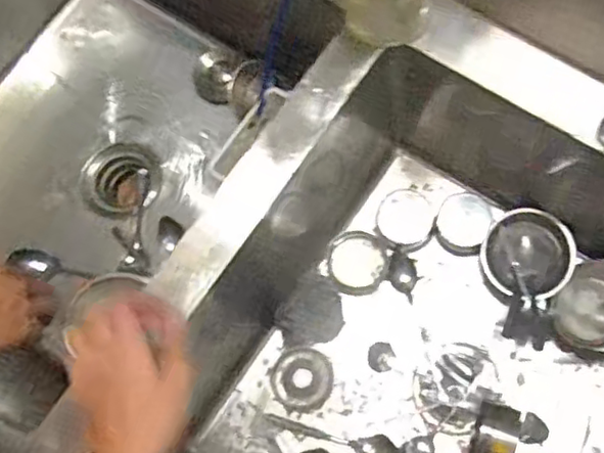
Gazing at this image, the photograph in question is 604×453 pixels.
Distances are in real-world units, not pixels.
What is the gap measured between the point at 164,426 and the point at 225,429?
379 mm

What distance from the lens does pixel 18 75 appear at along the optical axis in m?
1.075

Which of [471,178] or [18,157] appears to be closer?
[471,178]

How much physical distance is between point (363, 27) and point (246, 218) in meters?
0.228

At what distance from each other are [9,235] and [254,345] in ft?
1.651

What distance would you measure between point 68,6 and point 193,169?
35.8cm

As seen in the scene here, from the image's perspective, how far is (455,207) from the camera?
83.1 centimetres

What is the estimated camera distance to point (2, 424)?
0.629 meters

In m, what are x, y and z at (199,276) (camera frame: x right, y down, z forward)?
(-0.092, 0.047, 0.634)

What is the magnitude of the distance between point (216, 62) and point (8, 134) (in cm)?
35.4

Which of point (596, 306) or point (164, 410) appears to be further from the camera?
point (596, 306)

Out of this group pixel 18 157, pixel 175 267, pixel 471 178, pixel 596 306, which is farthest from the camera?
pixel 18 157

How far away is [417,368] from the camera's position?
33.10 inches

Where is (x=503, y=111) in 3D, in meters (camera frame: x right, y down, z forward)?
(0.277, -0.158, 0.855)

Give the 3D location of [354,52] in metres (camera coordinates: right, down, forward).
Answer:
(0.056, -0.181, 0.673)

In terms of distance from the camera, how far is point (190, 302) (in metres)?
0.631

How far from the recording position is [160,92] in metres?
1.028

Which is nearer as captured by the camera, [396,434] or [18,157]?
[396,434]

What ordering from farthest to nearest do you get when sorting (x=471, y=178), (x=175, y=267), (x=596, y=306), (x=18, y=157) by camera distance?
(x=18, y=157) > (x=471, y=178) > (x=596, y=306) > (x=175, y=267)

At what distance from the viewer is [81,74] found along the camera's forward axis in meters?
1.087

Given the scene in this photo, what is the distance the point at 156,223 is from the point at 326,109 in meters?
0.377

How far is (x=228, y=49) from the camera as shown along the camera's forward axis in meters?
0.986

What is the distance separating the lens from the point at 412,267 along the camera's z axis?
2.874 feet
